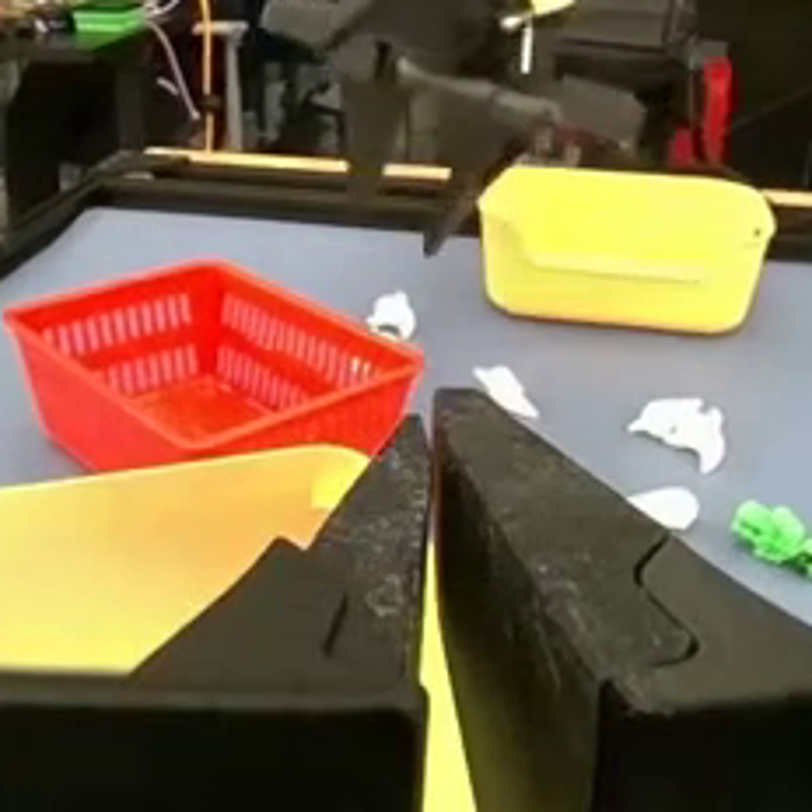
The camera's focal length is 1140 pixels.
- The yellow bin seen at (607, 274) stays where it is. Does the red plastic basket seen at (187, 362) need to be moved left or right to reach it?
= right
- With an aperture of 32 cm, is the gripper too narrow for the yellow bin seen at (607, 274)?
= No.
